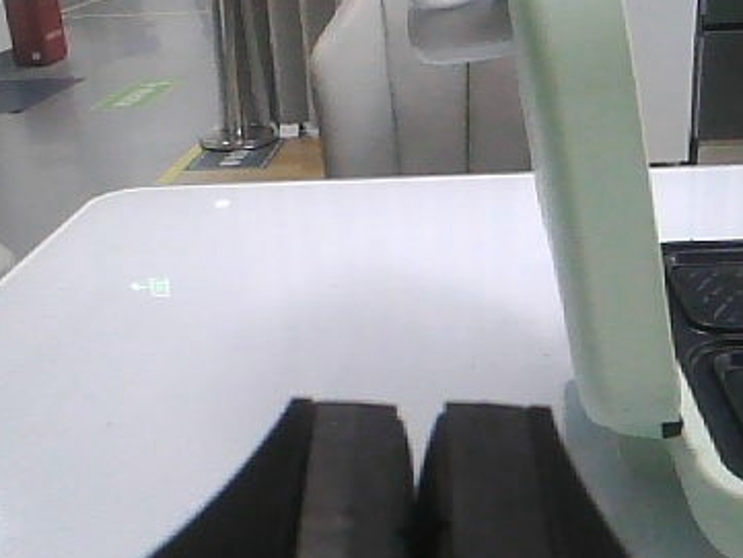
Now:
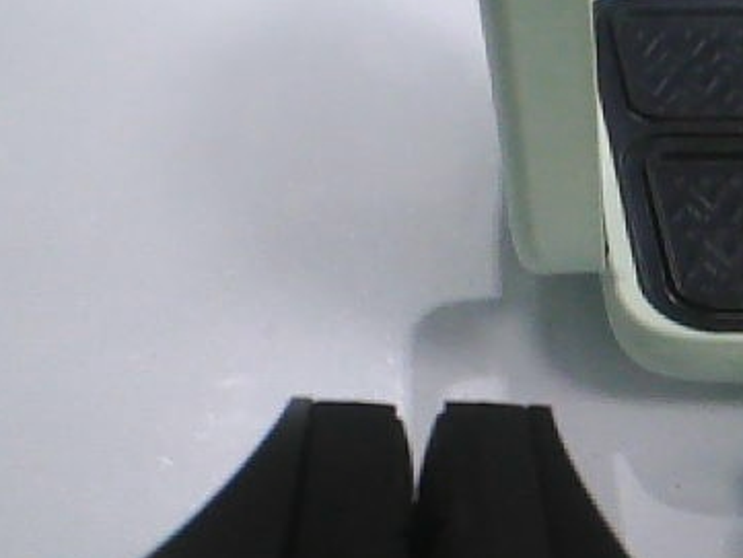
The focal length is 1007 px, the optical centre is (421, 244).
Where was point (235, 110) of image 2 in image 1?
[292, 367]
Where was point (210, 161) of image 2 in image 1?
[264, 408]
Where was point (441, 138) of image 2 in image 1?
[499, 385]
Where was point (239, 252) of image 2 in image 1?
hidden
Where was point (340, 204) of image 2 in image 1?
hidden
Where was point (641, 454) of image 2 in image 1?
out of view
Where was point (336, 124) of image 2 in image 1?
[392, 376]
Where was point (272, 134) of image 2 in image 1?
[328, 386]
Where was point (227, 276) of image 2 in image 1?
hidden
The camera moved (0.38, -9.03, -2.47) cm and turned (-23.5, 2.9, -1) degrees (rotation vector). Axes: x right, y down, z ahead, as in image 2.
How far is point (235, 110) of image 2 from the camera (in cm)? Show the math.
Match in image 1: (292, 367)
Lens distortion: small
Corrected for the turn = (292, 367) rotated by (23.5, -2.9, 1) degrees = (235, -59)
Shift in y = -59 - 110 = -169 px
Pixels from centre = -59 - 244 = -303 px
Depth = (focal length · move down - pixels from centre · move ahead) / shift = (1007 · (-9.03) - (-303) · (-2.47)) / (-169) = (-9093.21 - 748.41) / (-169) = -9841.62 / (-169) = 58.2 cm
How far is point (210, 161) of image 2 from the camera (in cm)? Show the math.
Match in image 1: (264, 408)
Lens distortion: small
Corrected for the turn = (264, 408) rotated by (23.5, -2.9, 1) degrees = (208, -16)
Shift in y = -16 - 161 = -177 px
Pixels from centre = -16 - 244 = -260 px
Depth = (focal length · move down - pixels from centre · move ahead) / shift = (1007 · (-9.03) - (-260) · (-2.47)) / (-177) = (-9093.21 - 642.2) / (-177) = -9735.41 / (-177) = 55.0 cm
